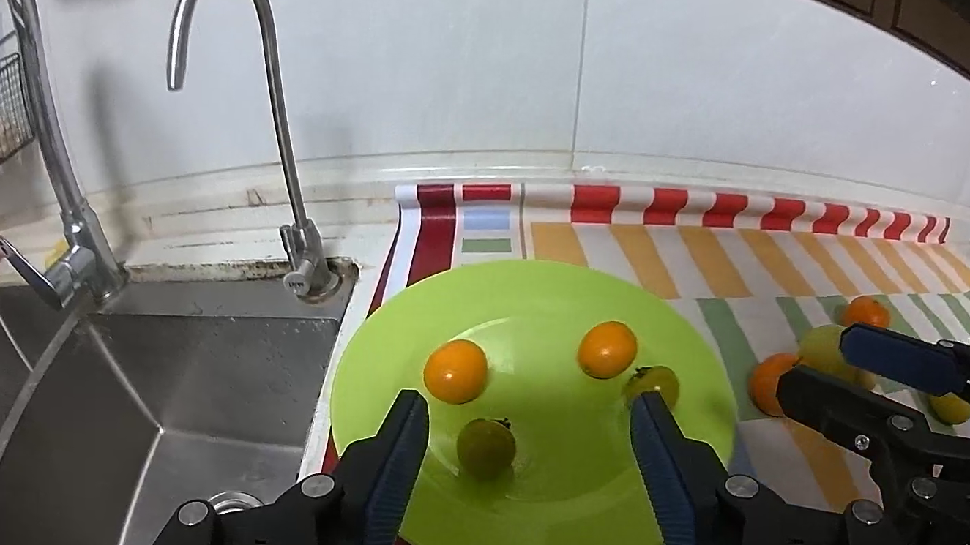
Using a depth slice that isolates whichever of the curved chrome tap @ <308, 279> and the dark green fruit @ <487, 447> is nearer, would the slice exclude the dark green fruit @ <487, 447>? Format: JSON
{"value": "no"}
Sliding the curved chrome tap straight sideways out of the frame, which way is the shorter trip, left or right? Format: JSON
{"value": "left"}
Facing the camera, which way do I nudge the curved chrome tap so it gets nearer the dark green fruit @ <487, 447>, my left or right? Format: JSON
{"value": "left"}
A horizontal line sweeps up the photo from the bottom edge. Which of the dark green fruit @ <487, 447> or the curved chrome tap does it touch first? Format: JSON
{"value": "the dark green fruit"}
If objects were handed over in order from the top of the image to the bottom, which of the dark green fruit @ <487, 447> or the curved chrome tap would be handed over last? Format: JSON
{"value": "the dark green fruit"}
